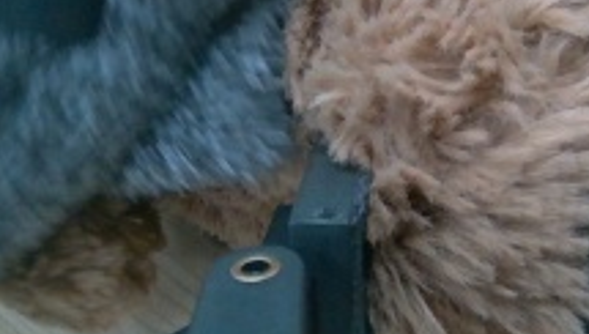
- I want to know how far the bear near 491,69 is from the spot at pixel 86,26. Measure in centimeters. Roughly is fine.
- 7 cm
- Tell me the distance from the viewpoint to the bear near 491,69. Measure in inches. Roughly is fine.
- 3 in
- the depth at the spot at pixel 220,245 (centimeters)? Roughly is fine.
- 21 cm
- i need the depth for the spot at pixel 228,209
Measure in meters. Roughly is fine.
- 0.13 m
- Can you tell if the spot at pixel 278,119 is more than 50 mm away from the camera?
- yep
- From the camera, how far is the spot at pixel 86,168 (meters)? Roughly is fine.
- 0.12 m
